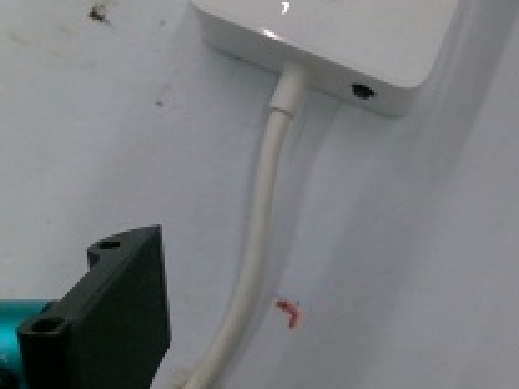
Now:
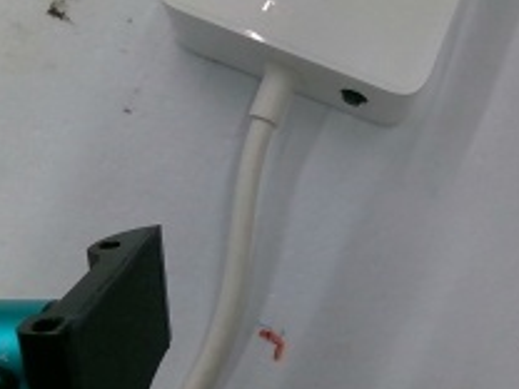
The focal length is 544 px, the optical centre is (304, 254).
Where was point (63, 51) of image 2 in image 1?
[103, 50]
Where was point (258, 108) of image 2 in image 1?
[277, 101]
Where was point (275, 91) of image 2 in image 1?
[293, 85]
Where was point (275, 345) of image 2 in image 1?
[291, 314]
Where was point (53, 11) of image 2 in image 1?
[94, 14]
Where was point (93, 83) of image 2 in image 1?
[129, 79]
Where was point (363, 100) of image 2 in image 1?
[371, 94]
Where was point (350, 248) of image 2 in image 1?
[359, 227]
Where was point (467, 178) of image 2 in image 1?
[466, 165]
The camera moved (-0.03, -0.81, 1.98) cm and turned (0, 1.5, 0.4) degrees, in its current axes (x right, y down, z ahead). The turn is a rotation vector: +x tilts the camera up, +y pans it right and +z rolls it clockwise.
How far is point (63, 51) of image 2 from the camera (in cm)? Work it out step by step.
Same point in image 1: (103, 50)
Lens distortion: small
With the camera's turn undone = (103, 50) rotated by (0, -1.5, -0.4) degrees = (85, 49)
Parallax in x = 85 - 63 = 22 px
Pixels from centre = 85 - 304 = -219 px
Depth = (focal length · move right - pixels from centre · move ahead) / parallax = (544 · (-0.03) - (-219) · 1.98) / 22 = (-16.32 - (-433.62)) / 22 = 417.3 / 22 = 19.0 cm
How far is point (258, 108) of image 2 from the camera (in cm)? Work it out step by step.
Same point in image 1: (277, 101)
Lens distortion: small
With the camera's turn undone = (277, 101) rotated by (0, -1.5, -0.4) degrees = (262, 101)
Parallax in y = 101 - 108 = -7 px, too small to triangulate
Estimated depth ≈ 17.0 cm
